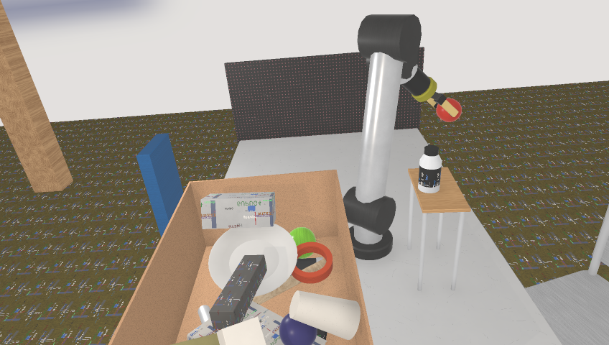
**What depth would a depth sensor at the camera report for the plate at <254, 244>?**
37.4 inches

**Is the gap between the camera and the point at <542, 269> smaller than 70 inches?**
No

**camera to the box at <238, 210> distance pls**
35.5 inches

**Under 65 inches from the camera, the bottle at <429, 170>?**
Yes

